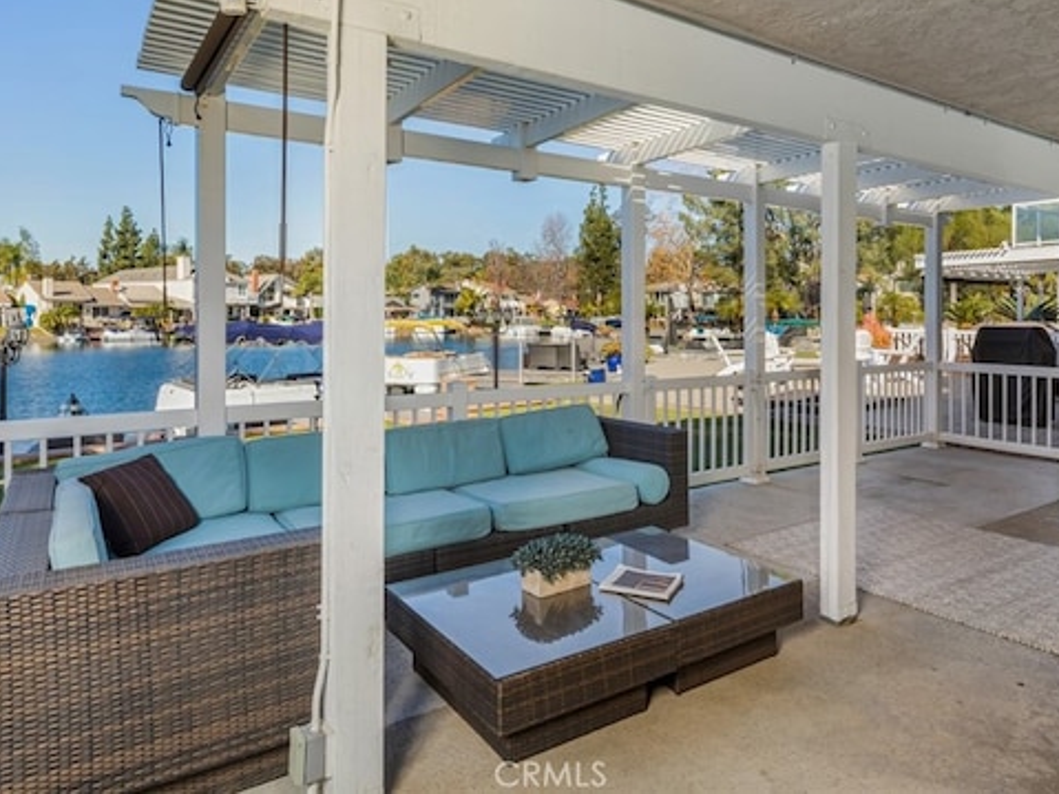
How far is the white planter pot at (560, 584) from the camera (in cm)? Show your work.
Opposite edges: (520, 584), (591, 583)
Real size ≈ 27.8 cm
Size in pixels = √((591 - 520)² + (584 - 583)²) = 71 px
Focal length ≈ 700 px
Depth = focal length · real size / size in pixels = 700 · 27.8 / 71 = 274.1 cm
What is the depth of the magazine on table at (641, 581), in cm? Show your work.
Opposite edges: (605, 578), (680, 589)
Real size ≈ 30.7 cm
Size in pixels = √((680 - 605)² + (589 - 578)²) = 76 px
Depth = focal length · real size / size in pixels = 700 · 30.7 / 76 = 282.8 cm
